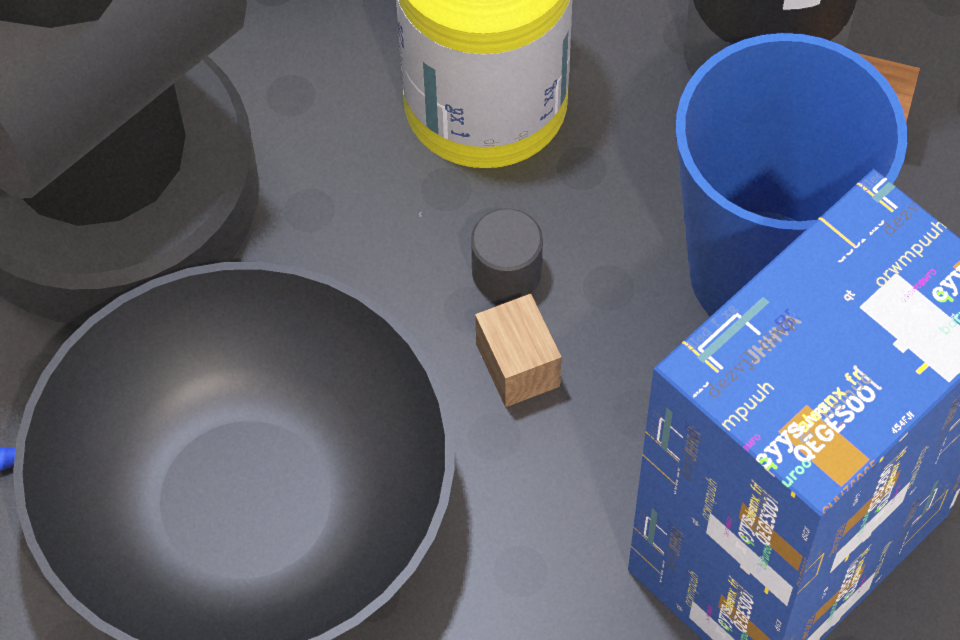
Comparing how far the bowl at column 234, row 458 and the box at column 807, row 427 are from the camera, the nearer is the box.
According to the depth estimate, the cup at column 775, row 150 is 81.6 centimetres from the camera.
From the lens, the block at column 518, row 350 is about 79.9 centimetres away.
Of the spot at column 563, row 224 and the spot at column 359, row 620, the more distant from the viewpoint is the spot at column 563, row 224.
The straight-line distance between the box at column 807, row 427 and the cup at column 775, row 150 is 19.7 centimetres.
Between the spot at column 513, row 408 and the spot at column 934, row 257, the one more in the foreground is the spot at column 934, row 257.
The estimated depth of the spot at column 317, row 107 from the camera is 87.3 centimetres.
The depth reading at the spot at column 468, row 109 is 82.5 centimetres.
